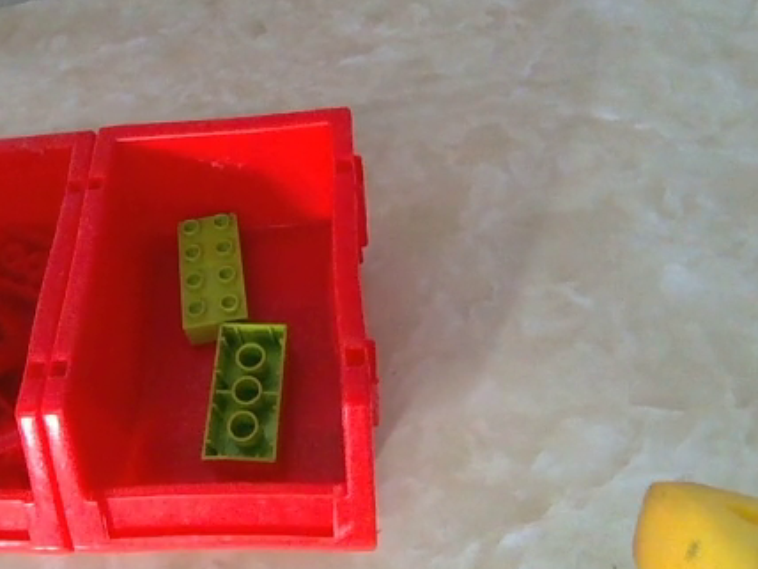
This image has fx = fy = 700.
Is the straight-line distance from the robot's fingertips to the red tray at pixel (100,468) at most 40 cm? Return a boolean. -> True
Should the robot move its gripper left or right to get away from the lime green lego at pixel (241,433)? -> right
